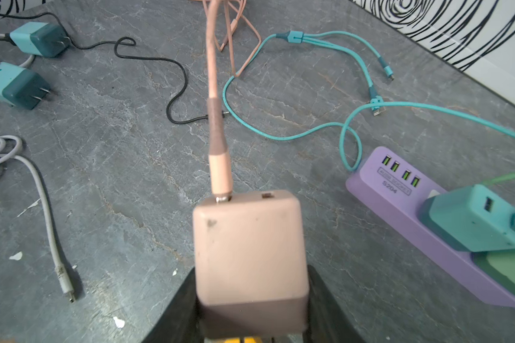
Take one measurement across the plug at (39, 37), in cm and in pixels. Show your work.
Physical size ≈ 4.3 cm
Edge pixels: (37, 55), (42, 22)
Size in the image = sqrt((42 - 37)^2 + (55 - 22)^2) = 33 px
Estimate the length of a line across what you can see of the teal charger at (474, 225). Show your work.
Physical size ≈ 5.1 cm
Edge pixels: (471, 186), (476, 251)
Size in the image = sqrt((476 - 471)^2 + (251 - 186)^2) = 65 px
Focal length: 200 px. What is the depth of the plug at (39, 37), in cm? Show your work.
Distance from the camera = focal length * physical size / size in the image = 200 * 4.3 / 33 = 26.1 cm
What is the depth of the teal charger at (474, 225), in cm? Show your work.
Distance from the camera = focal length * physical size / size in the image = 200 * 5.1 / 65 = 15.7 cm
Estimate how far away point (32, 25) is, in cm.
27.9
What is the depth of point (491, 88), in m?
0.322
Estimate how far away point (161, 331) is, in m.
0.059
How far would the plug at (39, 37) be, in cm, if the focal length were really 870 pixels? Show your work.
Distance from the camera = focal length * physical size / size in the image = 870 * 4.3 / 33 = 113.4 cm
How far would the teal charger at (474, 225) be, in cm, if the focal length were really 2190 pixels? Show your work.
Distance from the camera = focal length * physical size / size in the image = 2190 * 5.1 / 65 = 171.8 cm
